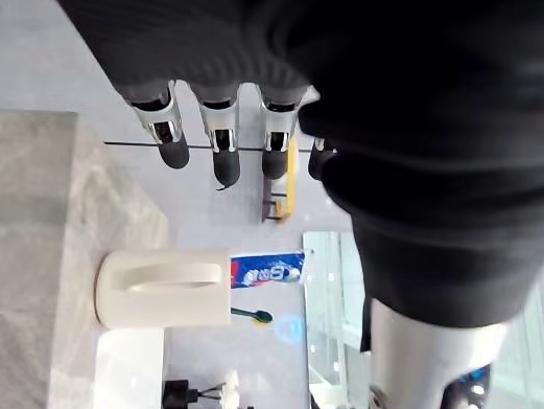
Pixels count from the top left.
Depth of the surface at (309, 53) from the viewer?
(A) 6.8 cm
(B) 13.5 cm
(A) 6.8 cm
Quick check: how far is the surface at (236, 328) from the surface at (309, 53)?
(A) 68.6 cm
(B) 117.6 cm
(A) 68.6 cm
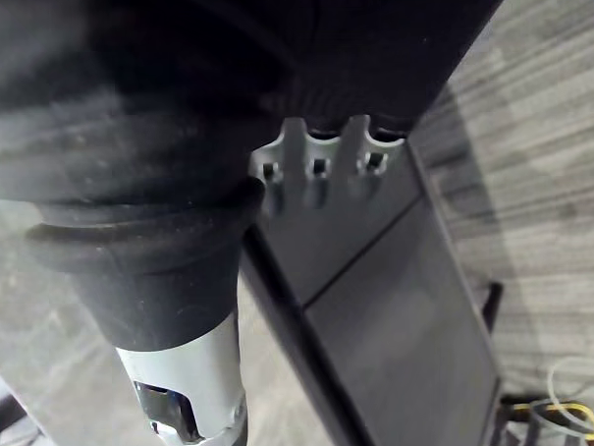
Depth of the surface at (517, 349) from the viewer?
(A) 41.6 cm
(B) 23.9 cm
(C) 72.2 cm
(C) 72.2 cm
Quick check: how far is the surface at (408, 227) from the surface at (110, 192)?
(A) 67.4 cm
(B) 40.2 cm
(B) 40.2 cm
